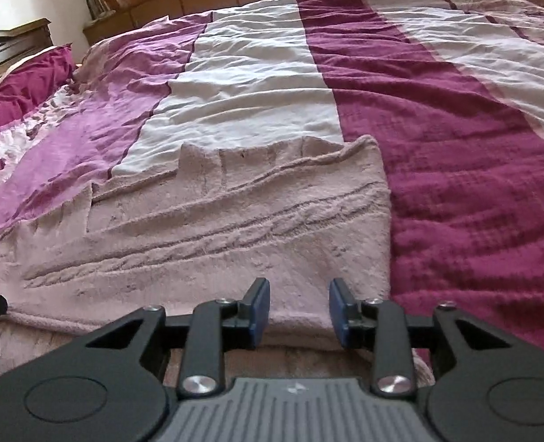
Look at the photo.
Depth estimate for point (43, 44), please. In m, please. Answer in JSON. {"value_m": 1.450}
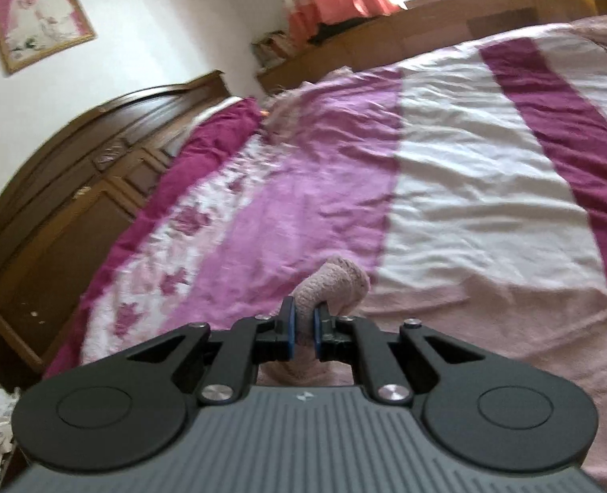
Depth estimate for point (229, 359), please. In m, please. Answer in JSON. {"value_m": 0.072}
